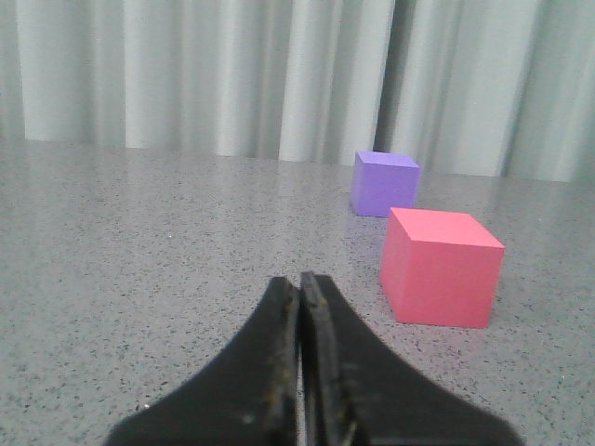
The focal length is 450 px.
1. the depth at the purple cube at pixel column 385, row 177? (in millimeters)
483
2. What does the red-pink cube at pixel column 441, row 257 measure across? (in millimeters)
83
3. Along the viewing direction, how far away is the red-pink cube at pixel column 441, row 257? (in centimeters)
28.9
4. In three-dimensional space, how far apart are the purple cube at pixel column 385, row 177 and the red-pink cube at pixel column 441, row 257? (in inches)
8.0
